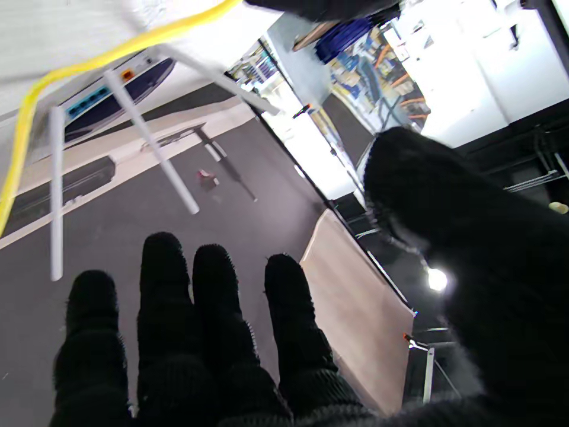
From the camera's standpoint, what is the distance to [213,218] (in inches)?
30.49

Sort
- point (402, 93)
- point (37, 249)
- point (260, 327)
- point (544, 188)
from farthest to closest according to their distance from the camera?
point (544, 188) > point (402, 93) > point (260, 327) > point (37, 249)

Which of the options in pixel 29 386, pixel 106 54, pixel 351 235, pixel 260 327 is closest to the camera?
pixel 106 54

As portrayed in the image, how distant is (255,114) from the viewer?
112.3 cm

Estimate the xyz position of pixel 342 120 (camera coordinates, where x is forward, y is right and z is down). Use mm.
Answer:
(1933, 332, -543)

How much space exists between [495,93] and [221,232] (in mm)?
4326

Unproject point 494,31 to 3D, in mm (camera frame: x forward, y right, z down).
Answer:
(3462, 2117, -1847)

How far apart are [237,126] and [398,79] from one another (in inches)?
97.08

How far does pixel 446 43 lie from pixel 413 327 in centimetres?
345.1

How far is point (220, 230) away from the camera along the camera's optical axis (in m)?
0.775

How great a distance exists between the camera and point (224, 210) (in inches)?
32.08

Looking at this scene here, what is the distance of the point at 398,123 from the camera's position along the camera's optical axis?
2560mm

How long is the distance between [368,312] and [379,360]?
0.151 m

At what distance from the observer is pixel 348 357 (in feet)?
3.091

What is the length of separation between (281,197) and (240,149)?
196mm

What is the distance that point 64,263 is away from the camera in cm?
49.3

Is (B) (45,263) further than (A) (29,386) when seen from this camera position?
Yes

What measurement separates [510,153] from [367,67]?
277.3 cm

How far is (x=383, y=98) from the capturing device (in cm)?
256.1

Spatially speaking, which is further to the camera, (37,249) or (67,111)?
(37,249)

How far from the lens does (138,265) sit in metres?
0.583

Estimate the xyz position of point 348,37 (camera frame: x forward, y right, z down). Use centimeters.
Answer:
(207.1, 39.7, -110.2)
